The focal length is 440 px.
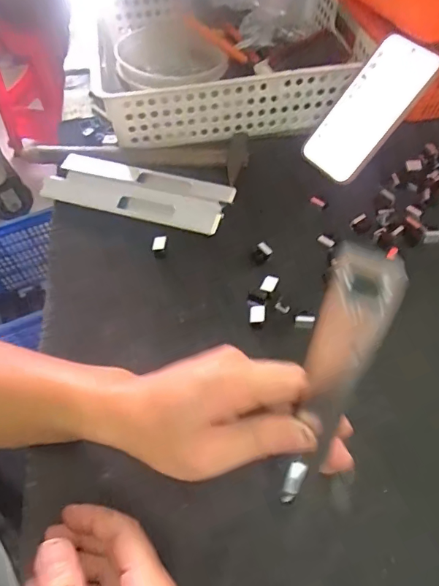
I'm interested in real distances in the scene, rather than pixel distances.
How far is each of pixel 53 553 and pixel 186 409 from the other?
4.16 inches

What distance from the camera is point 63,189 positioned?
1.627 feet

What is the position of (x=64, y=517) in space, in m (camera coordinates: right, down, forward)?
(-0.102, 0.148, 0.288)

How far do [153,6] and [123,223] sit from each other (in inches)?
15.08

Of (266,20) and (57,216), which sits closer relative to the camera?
(57,216)

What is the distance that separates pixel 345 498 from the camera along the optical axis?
0.32 metres

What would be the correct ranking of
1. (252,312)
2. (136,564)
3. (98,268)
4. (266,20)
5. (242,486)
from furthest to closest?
1. (266,20)
2. (98,268)
3. (252,312)
4. (242,486)
5. (136,564)

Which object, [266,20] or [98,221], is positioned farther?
[266,20]

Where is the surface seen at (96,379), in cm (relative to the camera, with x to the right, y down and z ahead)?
(-8.8, 6.2, 31.3)

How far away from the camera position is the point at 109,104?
0.49 metres

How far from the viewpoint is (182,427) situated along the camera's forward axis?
260 millimetres

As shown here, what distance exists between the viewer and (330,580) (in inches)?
11.56

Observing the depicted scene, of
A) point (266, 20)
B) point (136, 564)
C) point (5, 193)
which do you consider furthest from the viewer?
point (5, 193)

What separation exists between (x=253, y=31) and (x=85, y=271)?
0.38 metres

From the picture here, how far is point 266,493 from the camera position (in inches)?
12.60

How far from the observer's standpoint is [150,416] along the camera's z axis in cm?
26.8

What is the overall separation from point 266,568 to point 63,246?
13.78 inches

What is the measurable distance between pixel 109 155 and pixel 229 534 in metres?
0.42

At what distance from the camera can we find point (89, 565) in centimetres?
29.2

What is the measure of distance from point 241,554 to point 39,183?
5.001 feet

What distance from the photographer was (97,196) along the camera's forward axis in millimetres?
489

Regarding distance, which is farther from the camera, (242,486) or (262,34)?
(262,34)

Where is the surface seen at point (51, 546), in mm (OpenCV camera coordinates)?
(-93, 141, 243)
